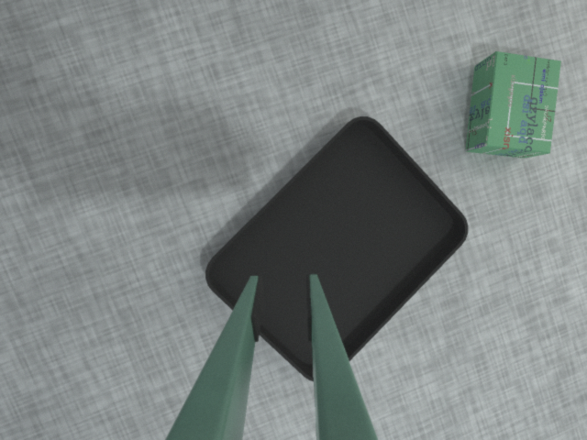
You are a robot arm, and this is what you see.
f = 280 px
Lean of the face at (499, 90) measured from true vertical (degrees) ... 90
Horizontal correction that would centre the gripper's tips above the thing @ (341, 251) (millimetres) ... 53
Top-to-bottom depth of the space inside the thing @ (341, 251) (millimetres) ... 14
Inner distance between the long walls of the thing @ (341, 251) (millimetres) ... 139
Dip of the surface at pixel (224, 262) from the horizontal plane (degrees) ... 0
